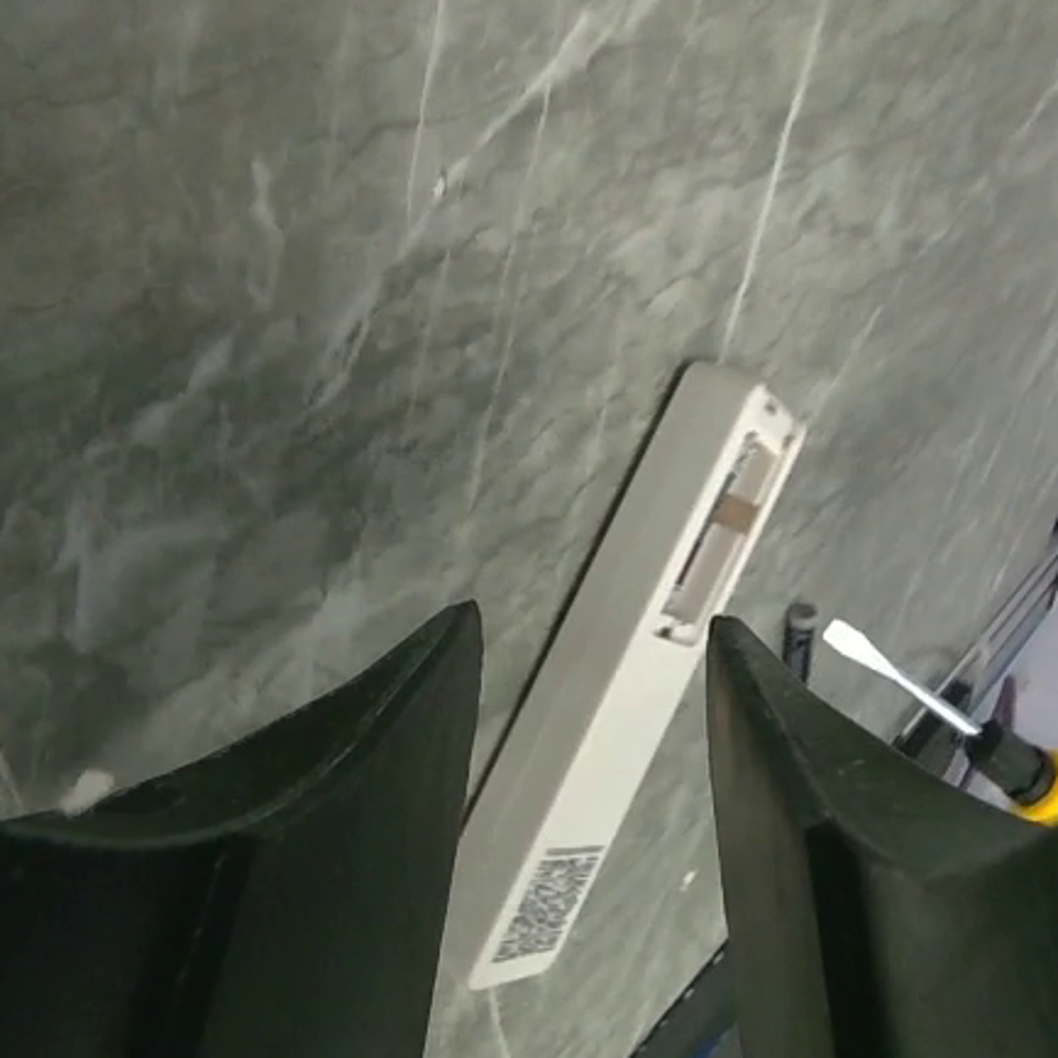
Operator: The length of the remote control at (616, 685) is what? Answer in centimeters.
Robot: ~14.4 cm
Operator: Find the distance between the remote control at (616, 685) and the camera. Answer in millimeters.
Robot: ~209 mm
